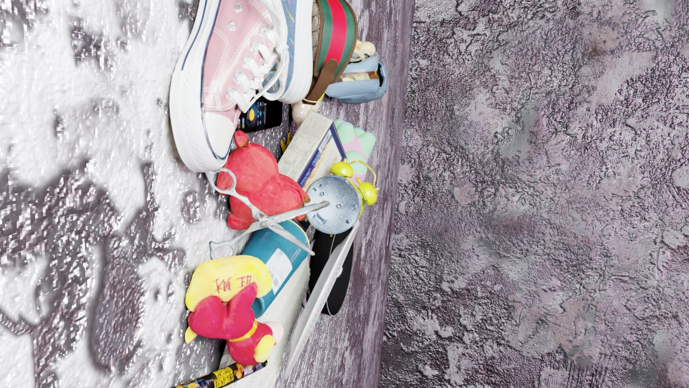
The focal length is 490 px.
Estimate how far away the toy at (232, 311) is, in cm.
52.0
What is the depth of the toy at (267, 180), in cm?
55.8
